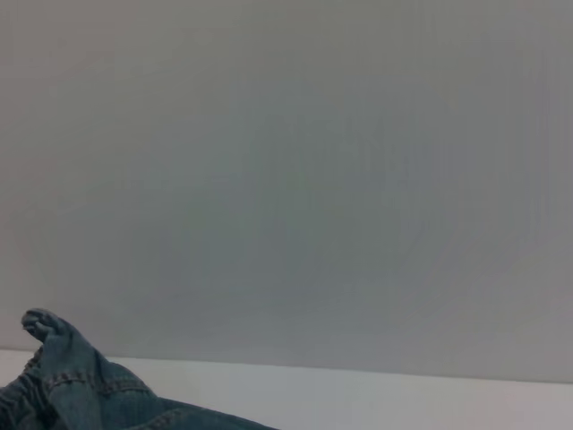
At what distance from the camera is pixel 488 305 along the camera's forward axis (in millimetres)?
400

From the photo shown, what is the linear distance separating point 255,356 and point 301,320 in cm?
6.1

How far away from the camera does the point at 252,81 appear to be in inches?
14.54

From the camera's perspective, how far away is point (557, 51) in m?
0.318

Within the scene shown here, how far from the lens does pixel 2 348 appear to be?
54.8cm

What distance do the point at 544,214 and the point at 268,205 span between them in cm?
19.1

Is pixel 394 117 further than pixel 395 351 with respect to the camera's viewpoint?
No

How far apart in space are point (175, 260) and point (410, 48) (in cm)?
24.7

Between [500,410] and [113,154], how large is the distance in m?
0.345

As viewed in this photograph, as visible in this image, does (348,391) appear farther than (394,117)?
Yes

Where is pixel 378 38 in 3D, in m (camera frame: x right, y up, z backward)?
(0.053, 0.111, -0.338)

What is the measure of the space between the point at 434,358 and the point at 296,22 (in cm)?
27.4

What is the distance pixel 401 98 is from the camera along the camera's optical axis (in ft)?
1.151

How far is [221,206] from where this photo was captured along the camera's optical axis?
1.370 ft

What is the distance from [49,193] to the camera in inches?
17.74

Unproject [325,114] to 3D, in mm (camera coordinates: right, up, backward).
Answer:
(22, 69, -367)

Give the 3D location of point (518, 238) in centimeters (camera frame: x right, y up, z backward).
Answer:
(15.5, -1.5, -37.4)

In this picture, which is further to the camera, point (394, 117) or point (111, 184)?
point (111, 184)

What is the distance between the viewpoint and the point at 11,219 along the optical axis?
471 mm

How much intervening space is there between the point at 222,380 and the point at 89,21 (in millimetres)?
299

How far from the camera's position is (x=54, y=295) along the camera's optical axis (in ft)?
1.626
